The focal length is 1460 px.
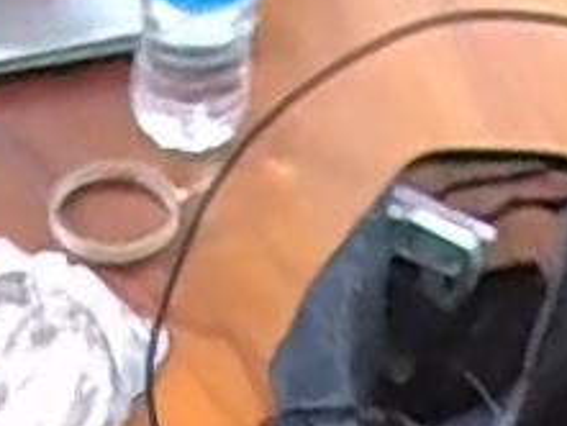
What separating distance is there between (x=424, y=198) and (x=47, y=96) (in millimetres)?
343

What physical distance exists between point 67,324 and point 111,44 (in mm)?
275

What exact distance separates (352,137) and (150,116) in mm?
143

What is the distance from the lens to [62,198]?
994 mm

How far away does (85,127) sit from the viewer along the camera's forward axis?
112.4cm

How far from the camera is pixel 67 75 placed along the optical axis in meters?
1.093

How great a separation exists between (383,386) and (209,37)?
26.5cm

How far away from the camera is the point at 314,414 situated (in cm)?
79.9

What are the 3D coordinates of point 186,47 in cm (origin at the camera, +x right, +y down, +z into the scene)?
(-6.4, -10.8, 94.8)

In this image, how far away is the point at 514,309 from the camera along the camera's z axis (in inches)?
36.74

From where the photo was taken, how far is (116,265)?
3.166 feet

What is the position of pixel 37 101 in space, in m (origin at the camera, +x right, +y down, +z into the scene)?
(-0.185, -0.084, 1.089)

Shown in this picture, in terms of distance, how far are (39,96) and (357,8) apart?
0.964 ft

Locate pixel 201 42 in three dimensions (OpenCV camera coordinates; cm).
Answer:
(-5.3, -11.1, 94.4)

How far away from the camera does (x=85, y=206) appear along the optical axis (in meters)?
1.011

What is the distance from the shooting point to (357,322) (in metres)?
0.828

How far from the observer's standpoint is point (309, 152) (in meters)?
1.018
